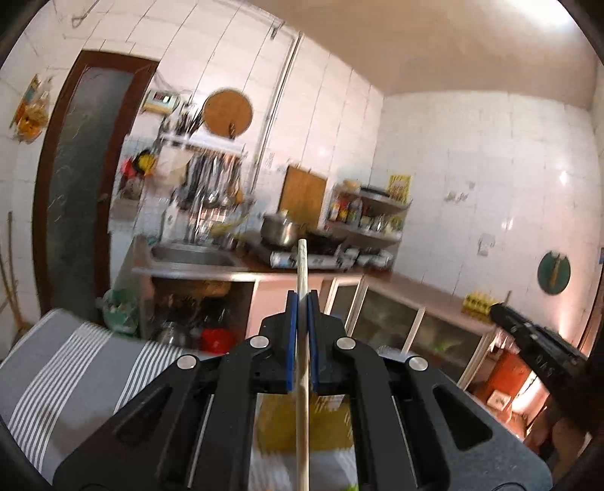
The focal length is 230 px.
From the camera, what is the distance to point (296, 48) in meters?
1.482

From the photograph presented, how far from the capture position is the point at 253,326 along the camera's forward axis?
1.221 metres

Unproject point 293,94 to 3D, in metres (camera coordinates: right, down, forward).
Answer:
(-0.064, -1.187, 1.631)

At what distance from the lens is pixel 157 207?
1.253 metres

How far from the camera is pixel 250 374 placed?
0.064 metres

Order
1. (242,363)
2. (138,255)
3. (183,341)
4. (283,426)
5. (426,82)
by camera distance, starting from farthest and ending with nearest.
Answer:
(426,82) → (183,341) → (138,255) → (283,426) → (242,363)

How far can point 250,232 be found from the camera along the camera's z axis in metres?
1.644

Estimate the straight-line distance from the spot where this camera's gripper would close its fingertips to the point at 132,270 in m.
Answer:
0.926

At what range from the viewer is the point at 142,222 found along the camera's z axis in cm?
120.9

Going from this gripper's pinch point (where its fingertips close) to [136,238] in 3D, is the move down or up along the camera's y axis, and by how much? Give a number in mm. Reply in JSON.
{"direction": "up", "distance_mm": 48}

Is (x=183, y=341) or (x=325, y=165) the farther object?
(x=325, y=165)

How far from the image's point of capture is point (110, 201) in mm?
1048

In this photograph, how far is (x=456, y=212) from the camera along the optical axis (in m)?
1.695

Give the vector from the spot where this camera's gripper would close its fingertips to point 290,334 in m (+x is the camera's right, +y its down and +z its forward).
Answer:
(-0.004, 0.001, -0.046)

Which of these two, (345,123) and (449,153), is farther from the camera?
(345,123)

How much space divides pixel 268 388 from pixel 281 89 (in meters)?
1.917

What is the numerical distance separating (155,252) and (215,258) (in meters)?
0.336

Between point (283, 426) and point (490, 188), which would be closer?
point (283, 426)

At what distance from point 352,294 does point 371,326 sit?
0.300 metres

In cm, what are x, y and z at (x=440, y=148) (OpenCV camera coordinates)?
(132.8, -88.1, 181.7)

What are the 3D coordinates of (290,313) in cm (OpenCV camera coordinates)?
(-0.5, 3.2, 9.7)

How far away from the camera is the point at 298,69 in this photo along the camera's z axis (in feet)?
5.193

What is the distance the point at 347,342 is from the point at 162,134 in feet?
4.776

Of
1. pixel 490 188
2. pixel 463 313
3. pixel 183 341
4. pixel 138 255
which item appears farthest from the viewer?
pixel 490 188

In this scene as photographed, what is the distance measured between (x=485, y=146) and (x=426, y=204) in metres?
0.832

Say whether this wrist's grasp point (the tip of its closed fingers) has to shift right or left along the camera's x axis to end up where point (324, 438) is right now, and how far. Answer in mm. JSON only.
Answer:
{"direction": "right", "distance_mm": 33}

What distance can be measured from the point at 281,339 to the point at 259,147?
1694 mm
